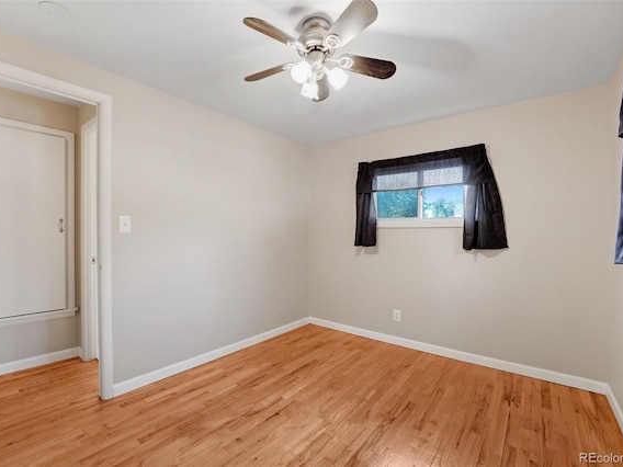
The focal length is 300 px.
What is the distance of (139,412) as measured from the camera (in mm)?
1959

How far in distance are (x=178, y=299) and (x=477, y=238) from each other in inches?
107

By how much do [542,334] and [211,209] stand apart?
307 centimetres

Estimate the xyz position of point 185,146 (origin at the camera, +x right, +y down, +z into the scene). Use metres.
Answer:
(-1.12, -0.77, 2.61)

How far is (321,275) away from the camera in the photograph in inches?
155

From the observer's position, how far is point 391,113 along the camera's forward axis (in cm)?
292

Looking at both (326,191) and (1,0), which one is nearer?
(1,0)

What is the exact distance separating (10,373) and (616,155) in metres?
4.93

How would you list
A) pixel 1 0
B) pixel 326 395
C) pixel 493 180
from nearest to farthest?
pixel 1 0, pixel 326 395, pixel 493 180

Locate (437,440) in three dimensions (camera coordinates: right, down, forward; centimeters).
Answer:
(73, 121, 180)

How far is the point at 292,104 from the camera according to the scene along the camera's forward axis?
2713 millimetres

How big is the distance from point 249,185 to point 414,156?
1.76 meters

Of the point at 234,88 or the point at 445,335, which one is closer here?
the point at 234,88

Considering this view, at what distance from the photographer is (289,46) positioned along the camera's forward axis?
1720 millimetres

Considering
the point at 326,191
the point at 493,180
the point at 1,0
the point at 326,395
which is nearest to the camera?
the point at 1,0

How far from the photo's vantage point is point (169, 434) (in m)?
1.76

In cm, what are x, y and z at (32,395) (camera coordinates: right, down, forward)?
(-204, 118, 211)

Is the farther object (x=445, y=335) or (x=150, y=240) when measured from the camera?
(x=445, y=335)

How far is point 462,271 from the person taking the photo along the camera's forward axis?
293 cm

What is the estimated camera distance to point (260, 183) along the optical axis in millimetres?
3349

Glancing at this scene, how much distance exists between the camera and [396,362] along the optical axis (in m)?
2.85

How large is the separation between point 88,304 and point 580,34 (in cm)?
416

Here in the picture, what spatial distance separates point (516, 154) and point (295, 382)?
8.83 ft
